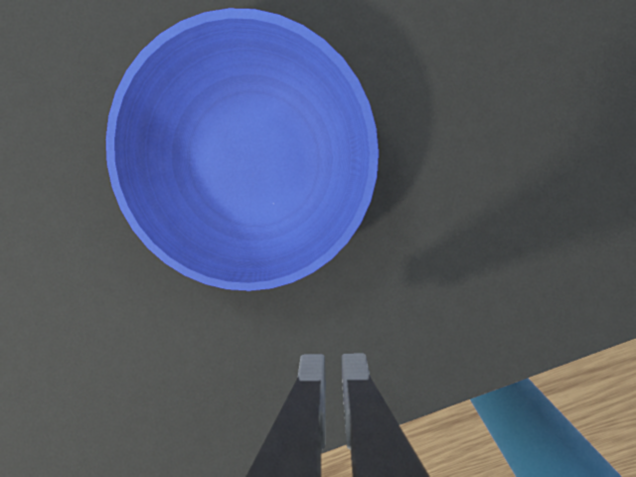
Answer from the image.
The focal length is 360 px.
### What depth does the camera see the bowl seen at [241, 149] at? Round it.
~15 centimetres

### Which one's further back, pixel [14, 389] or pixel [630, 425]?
pixel [630, 425]

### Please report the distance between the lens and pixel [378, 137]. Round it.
~15 centimetres

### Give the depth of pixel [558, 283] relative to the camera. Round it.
~16 centimetres

